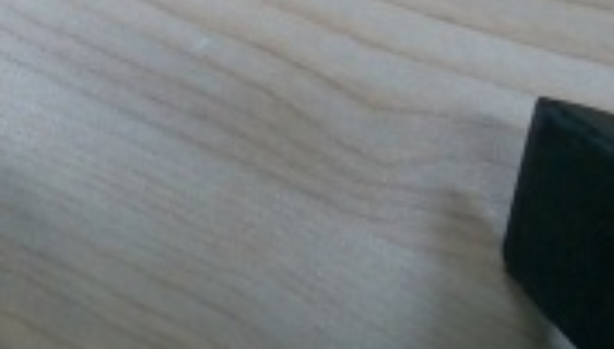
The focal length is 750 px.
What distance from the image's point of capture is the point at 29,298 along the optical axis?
95mm

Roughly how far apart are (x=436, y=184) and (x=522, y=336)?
22 mm

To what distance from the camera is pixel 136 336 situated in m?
0.096

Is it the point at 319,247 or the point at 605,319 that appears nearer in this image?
the point at 605,319

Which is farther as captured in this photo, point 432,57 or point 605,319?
point 432,57

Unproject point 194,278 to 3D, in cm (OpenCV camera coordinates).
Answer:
(-1.5, 1.4, 10.1)

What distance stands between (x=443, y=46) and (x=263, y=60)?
28mm

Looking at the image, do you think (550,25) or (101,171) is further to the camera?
(550,25)

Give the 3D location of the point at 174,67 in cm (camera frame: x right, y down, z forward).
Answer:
(-2.0, -1.6, 11.3)

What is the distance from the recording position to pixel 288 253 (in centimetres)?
10.5

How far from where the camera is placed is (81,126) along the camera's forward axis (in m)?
0.106

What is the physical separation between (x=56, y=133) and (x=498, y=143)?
0.064 m

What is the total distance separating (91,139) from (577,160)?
0.062 m

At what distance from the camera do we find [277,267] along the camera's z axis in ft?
0.341

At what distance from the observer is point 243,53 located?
11.6cm

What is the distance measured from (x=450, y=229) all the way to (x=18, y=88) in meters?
0.065

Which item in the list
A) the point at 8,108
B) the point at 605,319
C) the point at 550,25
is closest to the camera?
the point at 605,319

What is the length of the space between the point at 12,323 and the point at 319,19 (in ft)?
0.214

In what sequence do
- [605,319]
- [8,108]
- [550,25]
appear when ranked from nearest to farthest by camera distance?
[605,319], [8,108], [550,25]

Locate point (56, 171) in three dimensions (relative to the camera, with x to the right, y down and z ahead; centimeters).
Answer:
(-3.5, 0.0, 10.3)

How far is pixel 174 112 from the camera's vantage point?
4.32 inches

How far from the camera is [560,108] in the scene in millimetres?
90

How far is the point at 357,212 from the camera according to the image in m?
0.109
